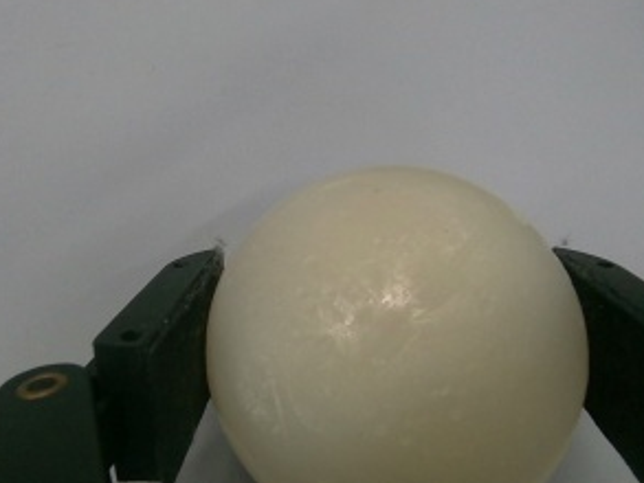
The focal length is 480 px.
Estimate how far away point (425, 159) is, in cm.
13.0
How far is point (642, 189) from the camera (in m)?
0.127
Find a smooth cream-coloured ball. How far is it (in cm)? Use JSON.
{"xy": [396, 334], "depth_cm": 6.8}
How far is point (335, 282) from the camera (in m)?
0.072
